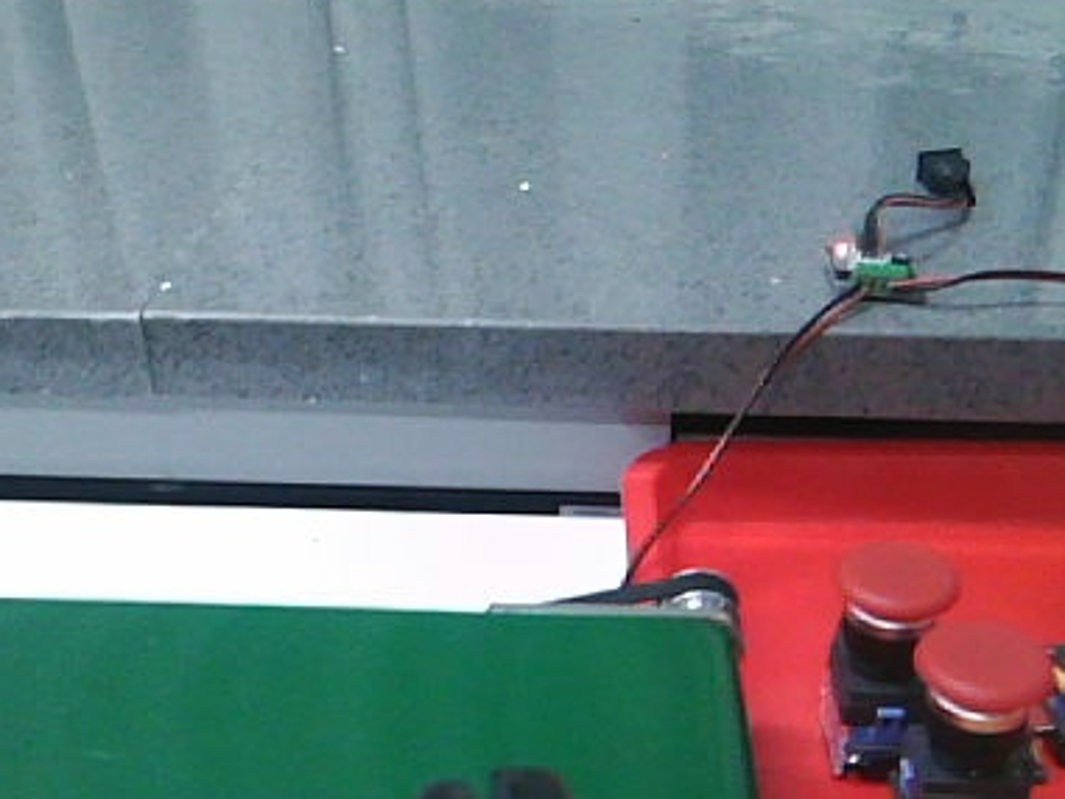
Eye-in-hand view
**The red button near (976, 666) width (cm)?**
3.6 centimeters

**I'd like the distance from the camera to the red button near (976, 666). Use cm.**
39.4 centimeters

